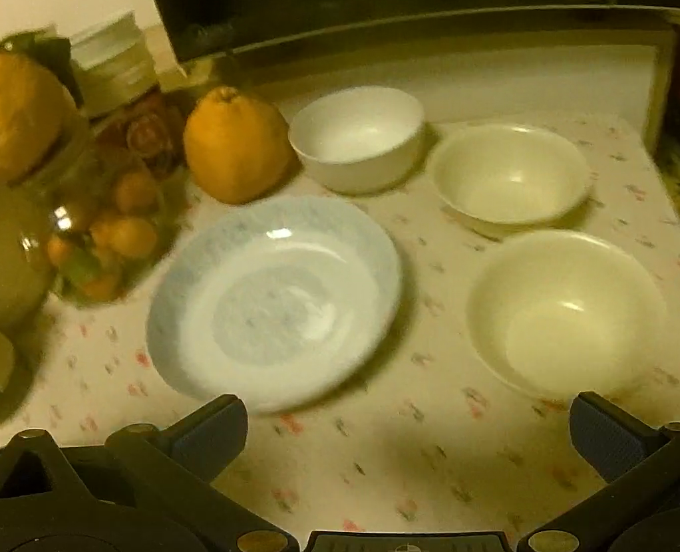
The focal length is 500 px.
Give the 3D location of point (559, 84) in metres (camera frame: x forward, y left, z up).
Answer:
(0.427, -0.211, 0.191)

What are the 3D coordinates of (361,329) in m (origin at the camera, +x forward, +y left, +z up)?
(0.305, -0.013, -0.033)

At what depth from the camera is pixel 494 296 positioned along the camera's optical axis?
289 mm

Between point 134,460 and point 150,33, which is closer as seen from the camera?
point 134,460

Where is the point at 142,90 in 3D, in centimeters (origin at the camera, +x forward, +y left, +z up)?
(40.3, 18.3, 16.6)

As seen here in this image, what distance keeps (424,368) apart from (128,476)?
0.763 ft

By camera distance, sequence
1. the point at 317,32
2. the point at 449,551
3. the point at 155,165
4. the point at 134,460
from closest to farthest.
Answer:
the point at 449,551 → the point at 134,460 → the point at 317,32 → the point at 155,165

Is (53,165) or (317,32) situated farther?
(317,32)

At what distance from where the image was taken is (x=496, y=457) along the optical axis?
0.243m

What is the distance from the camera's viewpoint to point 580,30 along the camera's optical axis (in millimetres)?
381

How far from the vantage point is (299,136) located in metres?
0.412

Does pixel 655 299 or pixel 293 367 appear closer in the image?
pixel 655 299

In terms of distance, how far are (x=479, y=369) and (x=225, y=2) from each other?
33.1 cm

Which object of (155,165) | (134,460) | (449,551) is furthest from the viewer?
(155,165)

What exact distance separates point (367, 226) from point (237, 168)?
0.416 feet

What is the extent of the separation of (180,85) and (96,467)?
45.9 centimetres

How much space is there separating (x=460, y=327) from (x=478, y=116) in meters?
0.258

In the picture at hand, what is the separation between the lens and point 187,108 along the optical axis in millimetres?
473

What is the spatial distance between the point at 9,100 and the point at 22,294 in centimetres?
18.9

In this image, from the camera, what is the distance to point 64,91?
0.330 metres

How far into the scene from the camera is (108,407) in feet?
1.044

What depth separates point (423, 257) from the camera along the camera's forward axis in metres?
0.347

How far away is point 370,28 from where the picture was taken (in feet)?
1.379
